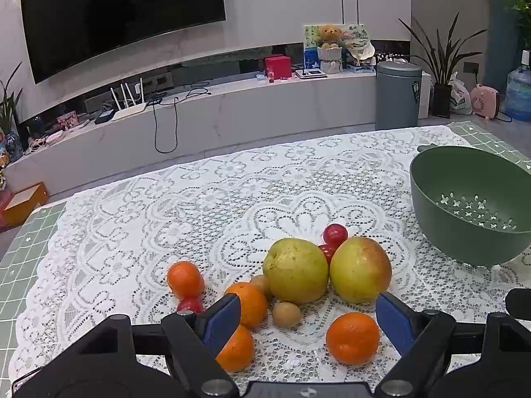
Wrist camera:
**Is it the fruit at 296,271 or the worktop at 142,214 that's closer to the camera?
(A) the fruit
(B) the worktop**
A

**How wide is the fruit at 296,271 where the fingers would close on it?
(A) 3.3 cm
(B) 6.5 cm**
B

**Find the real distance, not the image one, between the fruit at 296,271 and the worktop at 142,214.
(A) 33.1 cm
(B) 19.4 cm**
A

